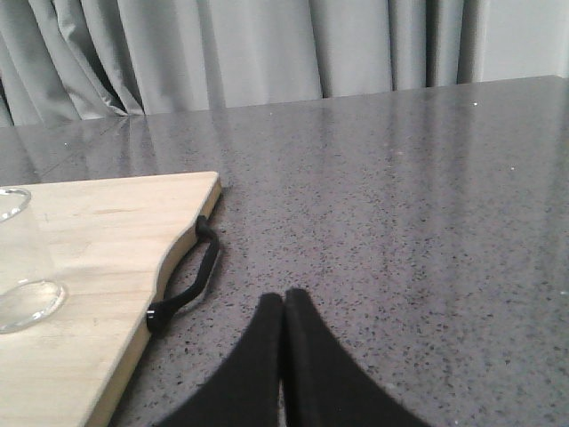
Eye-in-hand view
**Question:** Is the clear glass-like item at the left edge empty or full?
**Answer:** It looks empty.

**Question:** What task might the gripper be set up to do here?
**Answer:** It may be about to handle the items on the speckled surface, but no clear action is under way.

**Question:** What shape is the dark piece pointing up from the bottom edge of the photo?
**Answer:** It is roughly triangular, narrowing to a point at the top.

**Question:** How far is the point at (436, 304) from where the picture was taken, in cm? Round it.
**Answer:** 24 centimeters

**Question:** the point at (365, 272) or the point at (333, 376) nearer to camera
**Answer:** the point at (333, 376)

